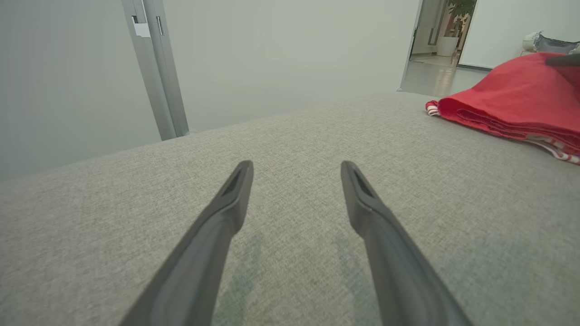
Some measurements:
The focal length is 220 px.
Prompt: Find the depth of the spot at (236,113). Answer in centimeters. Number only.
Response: 64

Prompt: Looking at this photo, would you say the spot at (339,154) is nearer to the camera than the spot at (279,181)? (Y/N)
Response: N

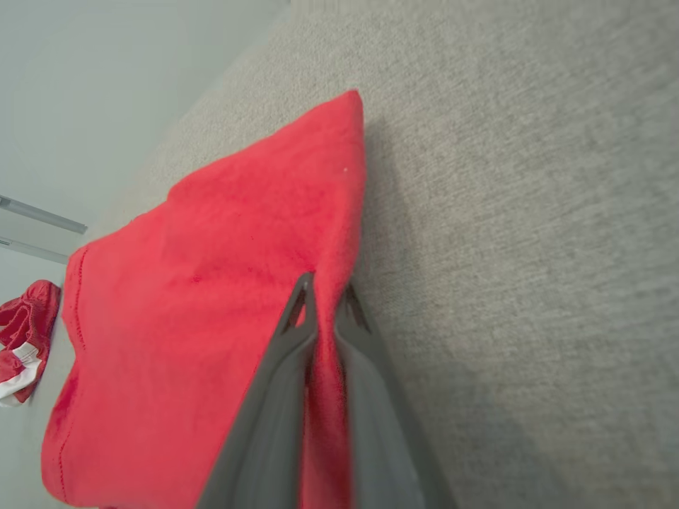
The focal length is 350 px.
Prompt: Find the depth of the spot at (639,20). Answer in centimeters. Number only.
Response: 10

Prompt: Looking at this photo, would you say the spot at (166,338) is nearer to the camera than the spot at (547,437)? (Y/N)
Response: N

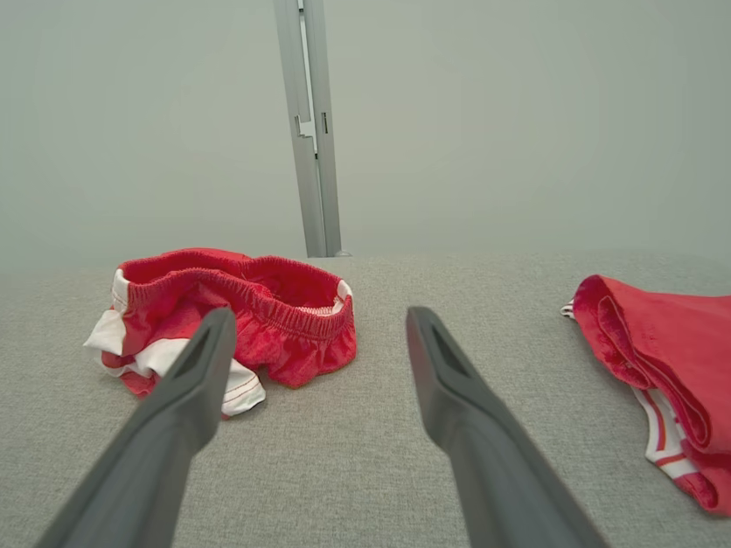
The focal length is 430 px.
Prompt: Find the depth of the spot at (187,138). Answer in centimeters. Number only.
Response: 77

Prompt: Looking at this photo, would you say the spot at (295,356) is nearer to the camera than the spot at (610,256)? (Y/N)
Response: Y

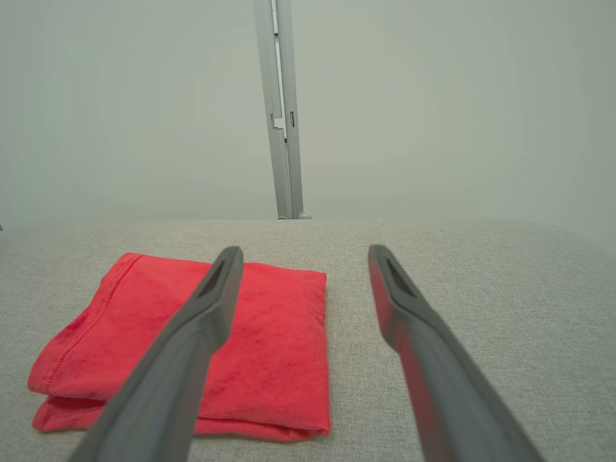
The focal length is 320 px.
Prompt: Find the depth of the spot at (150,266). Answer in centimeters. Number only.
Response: 31

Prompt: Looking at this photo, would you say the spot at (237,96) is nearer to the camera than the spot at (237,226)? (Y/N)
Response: N

